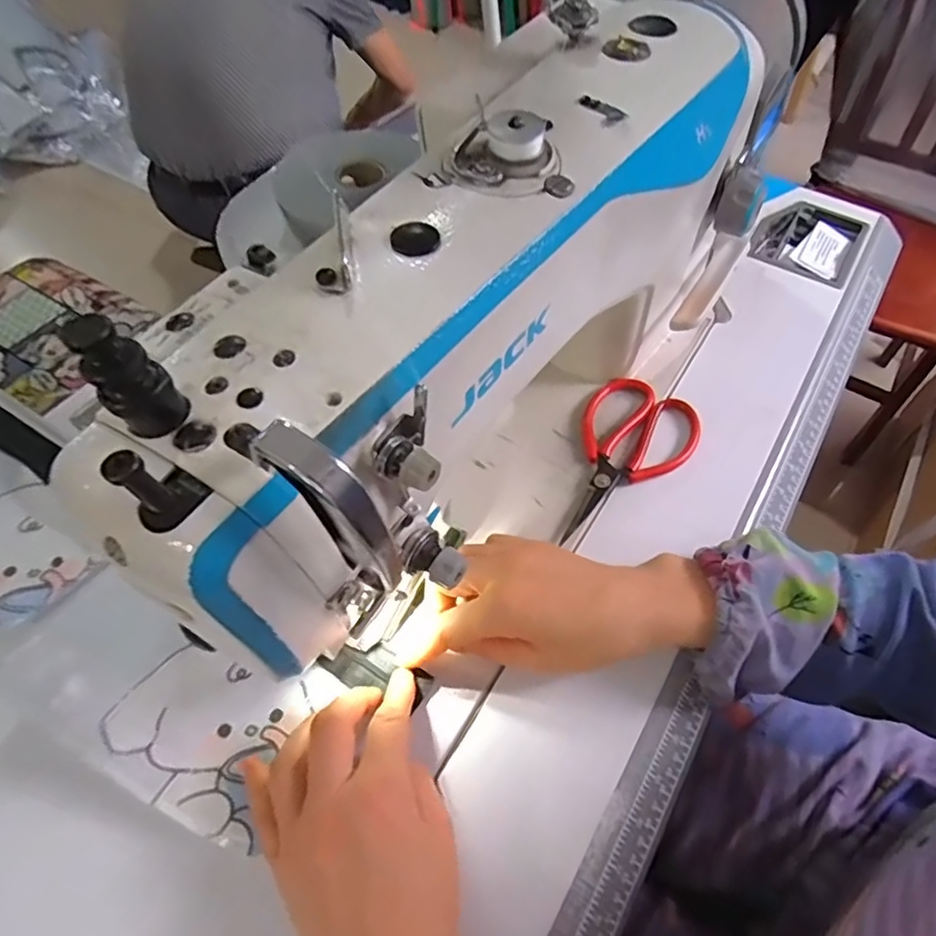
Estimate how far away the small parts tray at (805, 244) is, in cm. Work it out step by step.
Edges: (759, 222), (854, 256)
True size ≈ 10.3 cm
Size in the image = √((854 − 759)² + (256 − 222)²) = 101 px
Focal length ≈ 600 px
Distance = focal length × true size / size in the image = 600 × 10.3 / 101 = 61.2 cm
